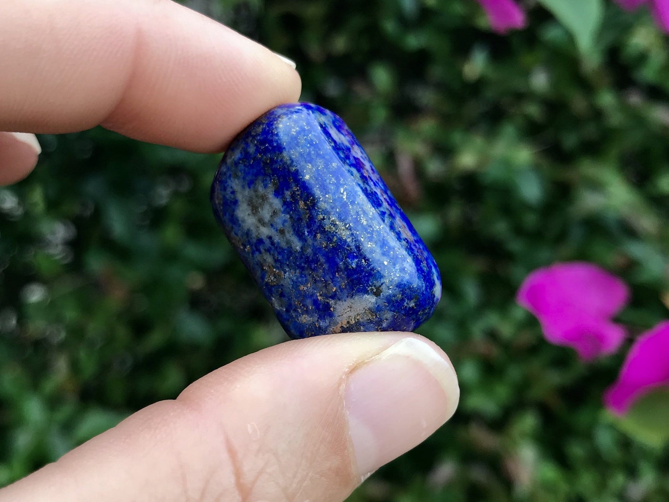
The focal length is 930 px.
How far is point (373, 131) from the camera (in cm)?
37.5
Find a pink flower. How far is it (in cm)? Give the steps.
Position in the image: (576, 305)
Opposite edges: (529, 276), (624, 337)
Size in pixels = √((624 - 529)² + (337 - 276)²) = 113 px
Physical size ≈ 3.9 cm
Distance from the camera = focal length × physical size / size in pixels = 930 × 3.9 / 113 = 32.1 cm
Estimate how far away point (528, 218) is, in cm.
36.3
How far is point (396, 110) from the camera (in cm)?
38.5
